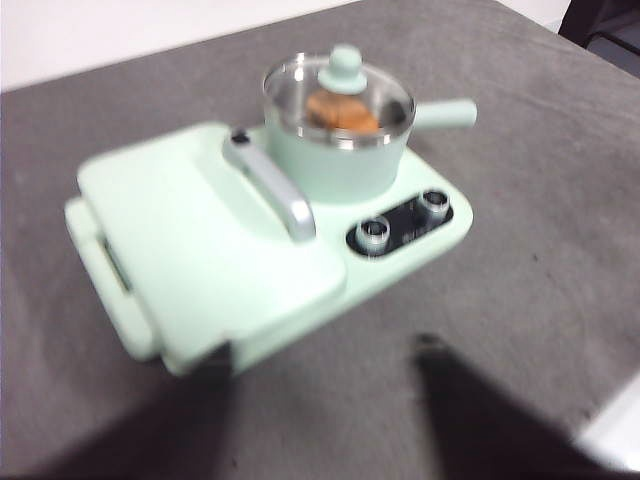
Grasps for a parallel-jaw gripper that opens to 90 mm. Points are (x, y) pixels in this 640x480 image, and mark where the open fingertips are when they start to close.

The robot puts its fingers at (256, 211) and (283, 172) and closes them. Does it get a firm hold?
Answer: Yes

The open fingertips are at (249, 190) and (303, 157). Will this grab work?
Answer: No

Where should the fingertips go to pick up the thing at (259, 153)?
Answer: [[244, 204], [297, 180]]

